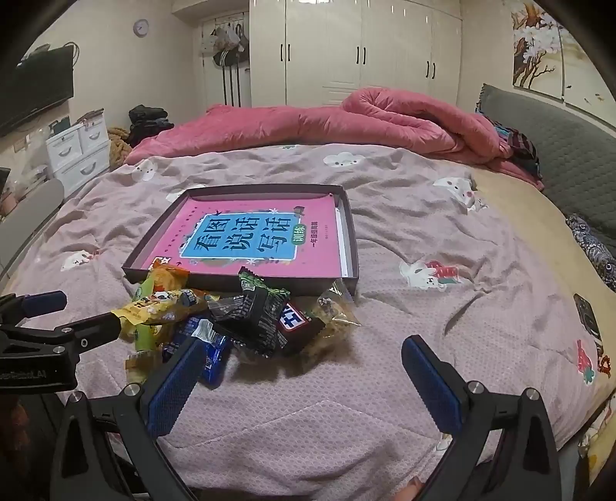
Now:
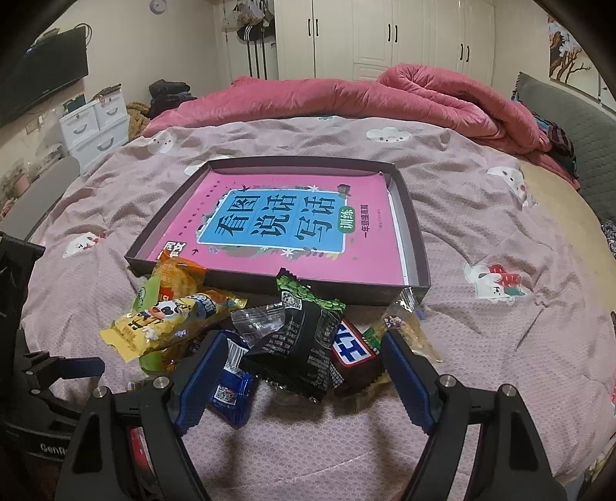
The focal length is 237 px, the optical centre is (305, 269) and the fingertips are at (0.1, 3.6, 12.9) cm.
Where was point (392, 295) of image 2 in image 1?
[328, 285]
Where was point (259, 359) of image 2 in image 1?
[225, 324]
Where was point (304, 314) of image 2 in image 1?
[256, 293]
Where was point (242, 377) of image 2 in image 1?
[216, 346]
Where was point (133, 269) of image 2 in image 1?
[128, 277]
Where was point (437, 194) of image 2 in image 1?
[378, 208]
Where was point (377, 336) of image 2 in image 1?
[314, 312]
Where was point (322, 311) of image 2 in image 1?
[270, 293]
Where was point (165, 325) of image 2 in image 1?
[161, 305]
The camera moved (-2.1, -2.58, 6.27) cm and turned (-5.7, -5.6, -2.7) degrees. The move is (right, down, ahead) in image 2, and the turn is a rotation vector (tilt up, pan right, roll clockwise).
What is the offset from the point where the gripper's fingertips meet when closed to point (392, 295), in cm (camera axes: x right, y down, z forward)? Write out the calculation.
In image 1: (328, 285)
Lens distortion: too large to triangulate
Estimated depth ~ 17.6 cm
Right of the camera ~ 6.8 cm
Down from the camera ~ 2.0 cm
Offset = (right, down, depth) - fingertips = (6.8, 2.0, 17.6) - (0.1, 3.6, 12.9) = (6.7, -1.6, 4.7) cm
Between the fingers? no
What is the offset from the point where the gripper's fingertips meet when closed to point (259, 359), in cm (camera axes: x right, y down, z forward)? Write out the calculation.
In image 1: (225, 324)
Lens distortion: small
With the camera's turn undone = (225, 324) rotated by (5.7, 5.6, 2.7) degrees = (249, 295)
Disparity in y = 295 - 359 = -64 px
Pixels from centre = 295 - 269 = 26 px
Depth = (focal length * move down - pixels from centre * move ahead) / disparity = (237 * (-2.58) - 26 * 6.27) / (-64) = (-611.46 - 163.02) / (-64) = -774.48 / (-64) = 12.1 cm
Right of the camera ~ -2.5 cm
Down from the camera ~ 4.9 cm
Offset = (right, down, depth) - fingertips = (-2.5, 4.9, 12.1) - (0.1, 3.6, 12.9) = (-2.6, 1.3, -0.8) cm
Between the fingers? maybe
